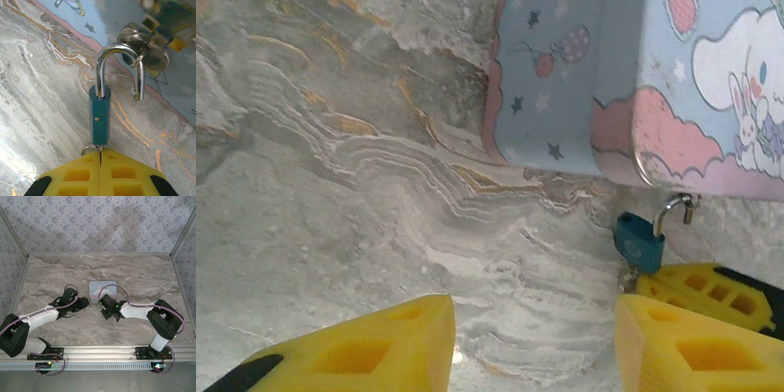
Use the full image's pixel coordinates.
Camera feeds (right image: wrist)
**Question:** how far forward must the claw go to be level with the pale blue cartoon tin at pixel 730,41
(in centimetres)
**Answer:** About 6.2 centimetres.

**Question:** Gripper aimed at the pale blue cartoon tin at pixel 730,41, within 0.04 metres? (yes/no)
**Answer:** No.

